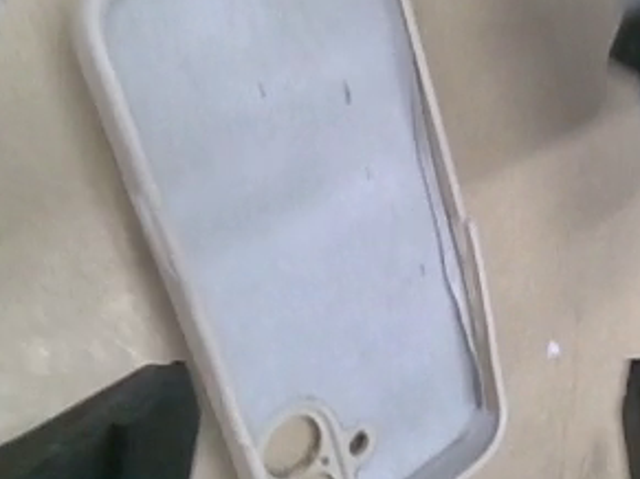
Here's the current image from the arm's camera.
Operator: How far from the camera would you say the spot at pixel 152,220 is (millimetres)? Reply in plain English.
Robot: Roughly 207 millimeters.
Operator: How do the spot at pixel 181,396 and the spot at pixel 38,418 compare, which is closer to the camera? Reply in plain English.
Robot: The spot at pixel 181,396 sits closer.
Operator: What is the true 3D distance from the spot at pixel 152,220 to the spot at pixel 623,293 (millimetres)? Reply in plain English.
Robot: I'd say 160 millimeters.
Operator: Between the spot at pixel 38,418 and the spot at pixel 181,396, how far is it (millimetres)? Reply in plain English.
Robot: Approximately 67 millimeters.
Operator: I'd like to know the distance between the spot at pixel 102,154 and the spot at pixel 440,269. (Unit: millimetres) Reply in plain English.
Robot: Estimated: 95 millimeters.
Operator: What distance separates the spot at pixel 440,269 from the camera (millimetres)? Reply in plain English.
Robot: 252 millimeters or so.
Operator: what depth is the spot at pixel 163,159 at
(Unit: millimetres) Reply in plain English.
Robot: It's 206 millimeters away.
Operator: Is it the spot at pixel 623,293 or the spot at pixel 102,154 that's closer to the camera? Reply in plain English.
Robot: The closer one is the spot at pixel 102,154.
